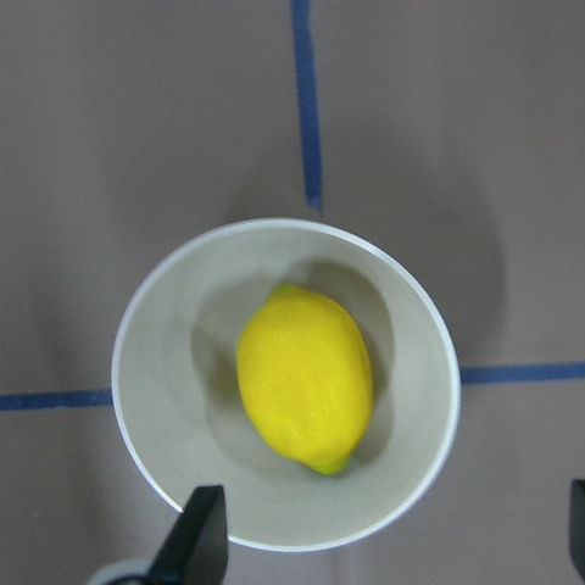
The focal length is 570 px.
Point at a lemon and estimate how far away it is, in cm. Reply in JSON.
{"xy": [302, 356], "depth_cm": 25.4}
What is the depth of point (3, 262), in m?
0.320
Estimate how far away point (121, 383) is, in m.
0.254
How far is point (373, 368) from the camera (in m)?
0.309
